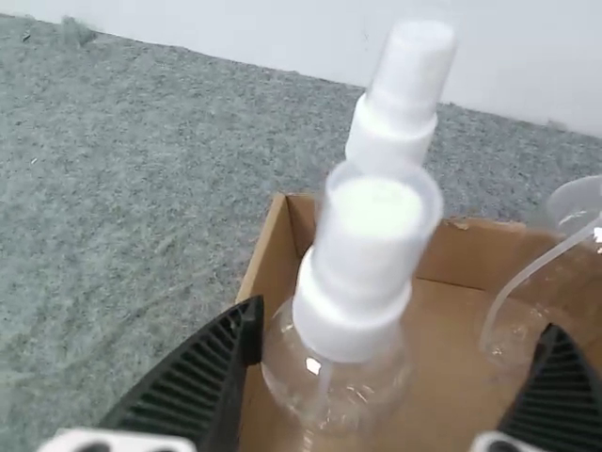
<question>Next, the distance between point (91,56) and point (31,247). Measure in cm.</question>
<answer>~20.0 cm</answer>
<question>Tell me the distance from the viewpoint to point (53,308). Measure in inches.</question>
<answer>It's 9.9 in away.</answer>
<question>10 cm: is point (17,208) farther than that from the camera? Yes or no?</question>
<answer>yes</answer>
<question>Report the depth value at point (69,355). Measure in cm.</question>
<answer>The camera is 23.4 cm from point (69,355).</answer>
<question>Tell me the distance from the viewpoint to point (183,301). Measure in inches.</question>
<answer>The camera is 9.9 in from point (183,301).</answer>
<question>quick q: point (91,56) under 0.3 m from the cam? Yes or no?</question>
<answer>no</answer>
